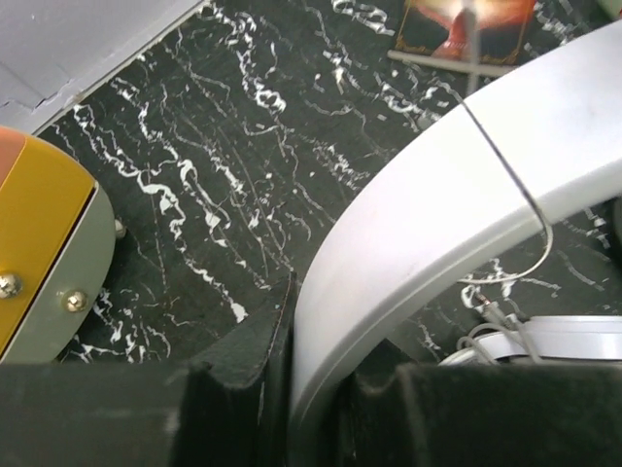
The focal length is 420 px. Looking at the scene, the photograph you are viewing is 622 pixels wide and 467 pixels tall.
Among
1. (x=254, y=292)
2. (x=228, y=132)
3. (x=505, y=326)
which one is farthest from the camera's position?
(x=228, y=132)

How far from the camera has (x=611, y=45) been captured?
0.063 m

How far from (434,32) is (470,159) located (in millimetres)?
490

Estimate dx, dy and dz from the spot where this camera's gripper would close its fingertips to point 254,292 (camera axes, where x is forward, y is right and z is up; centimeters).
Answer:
(29.1, -5.9, -4.2)

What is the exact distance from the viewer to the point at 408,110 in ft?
1.550

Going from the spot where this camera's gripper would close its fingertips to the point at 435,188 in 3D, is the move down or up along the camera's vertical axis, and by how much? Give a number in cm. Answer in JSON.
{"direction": "up", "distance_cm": 2.6}

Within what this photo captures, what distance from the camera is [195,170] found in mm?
492

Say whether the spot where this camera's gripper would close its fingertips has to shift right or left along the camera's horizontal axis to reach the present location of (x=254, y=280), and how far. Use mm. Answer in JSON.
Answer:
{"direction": "left", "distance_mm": 60}

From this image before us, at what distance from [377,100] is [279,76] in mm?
124

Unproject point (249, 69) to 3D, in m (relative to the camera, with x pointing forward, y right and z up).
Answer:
(0.520, -0.076, 0.202)

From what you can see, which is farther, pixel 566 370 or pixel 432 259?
pixel 432 259

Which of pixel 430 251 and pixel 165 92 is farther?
pixel 165 92

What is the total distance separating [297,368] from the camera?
0.275 feet

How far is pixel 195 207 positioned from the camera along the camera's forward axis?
0.478 m

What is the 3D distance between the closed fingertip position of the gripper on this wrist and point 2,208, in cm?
28.8

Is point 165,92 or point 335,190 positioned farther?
point 165,92

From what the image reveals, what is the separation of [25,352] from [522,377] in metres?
0.451

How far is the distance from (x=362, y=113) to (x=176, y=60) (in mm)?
254

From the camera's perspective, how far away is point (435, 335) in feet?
1.319

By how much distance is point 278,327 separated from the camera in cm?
9.9

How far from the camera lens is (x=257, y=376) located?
0.069m

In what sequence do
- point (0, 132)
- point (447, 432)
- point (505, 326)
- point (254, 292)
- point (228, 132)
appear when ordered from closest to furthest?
1. point (447, 432)
2. point (0, 132)
3. point (505, 326)
4. point (254, 292)
5. point (228, 132)

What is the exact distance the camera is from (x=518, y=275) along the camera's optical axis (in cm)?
40.3

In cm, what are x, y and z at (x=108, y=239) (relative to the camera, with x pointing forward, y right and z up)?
(42.7, -20.6, -0.6)

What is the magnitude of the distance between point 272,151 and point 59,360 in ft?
1.067

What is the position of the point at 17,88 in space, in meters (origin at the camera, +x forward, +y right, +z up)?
(0.516, -0.359, 0.178)
